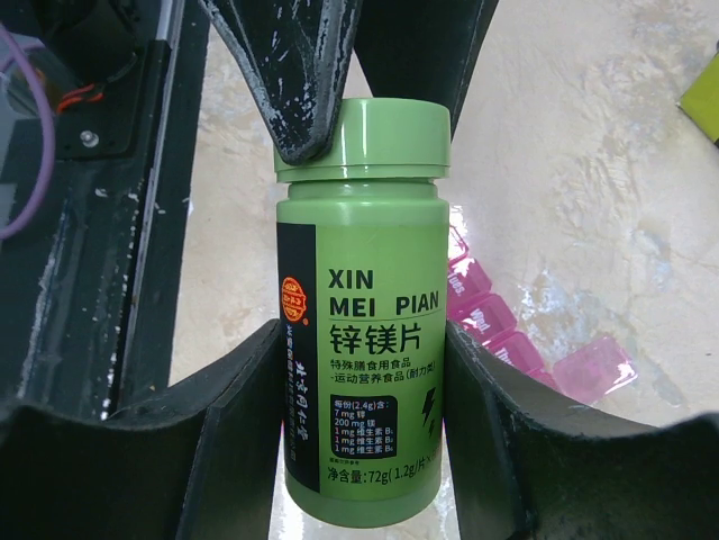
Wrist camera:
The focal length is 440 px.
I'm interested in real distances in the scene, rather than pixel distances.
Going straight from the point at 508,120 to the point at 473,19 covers 0.248 m.
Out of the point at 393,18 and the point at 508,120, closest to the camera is the point at 393,18.
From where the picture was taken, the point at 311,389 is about 0.116 m away.
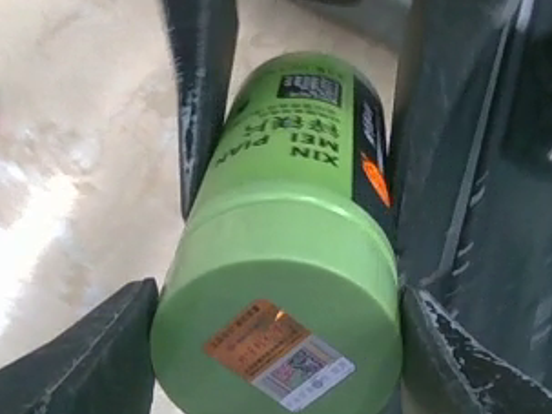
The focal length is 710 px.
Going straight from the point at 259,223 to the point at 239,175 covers 0.022 m.
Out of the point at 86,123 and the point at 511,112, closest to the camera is the point at 86,123.
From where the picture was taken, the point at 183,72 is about 0.174 m away.
